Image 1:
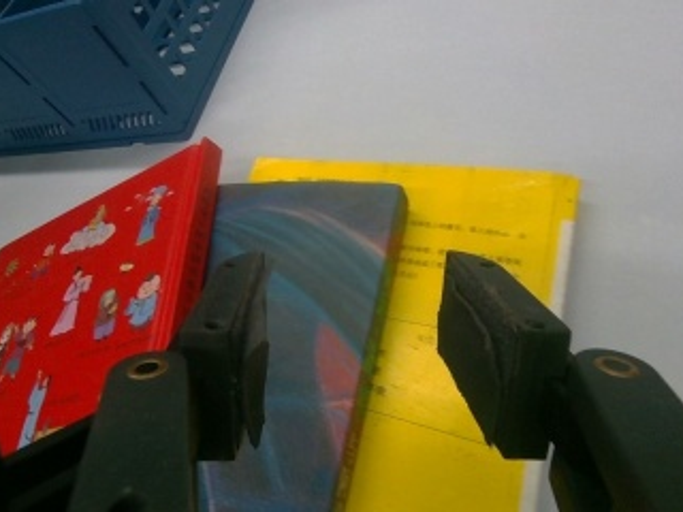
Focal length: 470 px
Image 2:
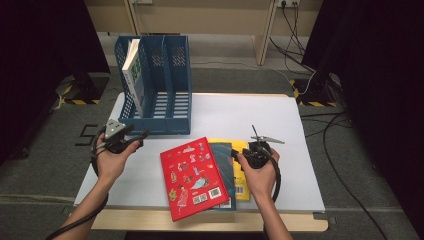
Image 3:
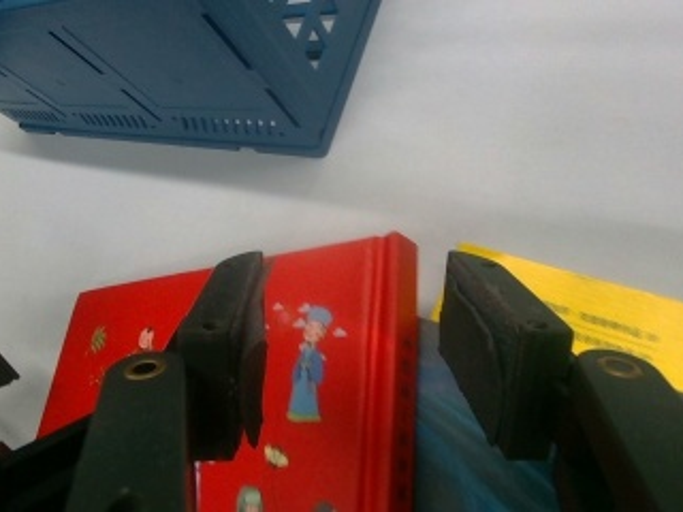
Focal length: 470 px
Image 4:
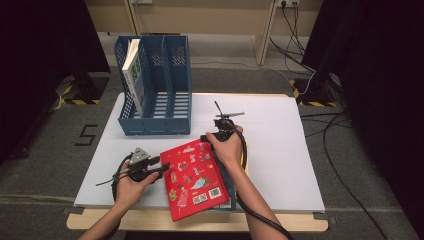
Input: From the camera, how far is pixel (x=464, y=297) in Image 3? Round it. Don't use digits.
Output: three inches
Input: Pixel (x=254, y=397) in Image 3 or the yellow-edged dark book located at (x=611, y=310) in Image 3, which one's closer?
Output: pixel (x=254, y=397) in Image 3
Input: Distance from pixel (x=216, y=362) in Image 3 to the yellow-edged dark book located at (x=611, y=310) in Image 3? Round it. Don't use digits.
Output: four inches
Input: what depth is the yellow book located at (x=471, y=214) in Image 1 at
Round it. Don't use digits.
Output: seven inches
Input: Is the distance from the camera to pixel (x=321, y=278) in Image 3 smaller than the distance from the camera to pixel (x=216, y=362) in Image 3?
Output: no
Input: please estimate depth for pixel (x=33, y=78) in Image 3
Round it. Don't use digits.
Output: nine inches
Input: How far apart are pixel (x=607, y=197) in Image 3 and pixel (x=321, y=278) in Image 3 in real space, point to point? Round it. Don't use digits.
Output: four inches
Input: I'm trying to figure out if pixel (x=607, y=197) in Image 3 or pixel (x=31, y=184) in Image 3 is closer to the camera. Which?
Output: pixel (x=607, y=197) in Image 3
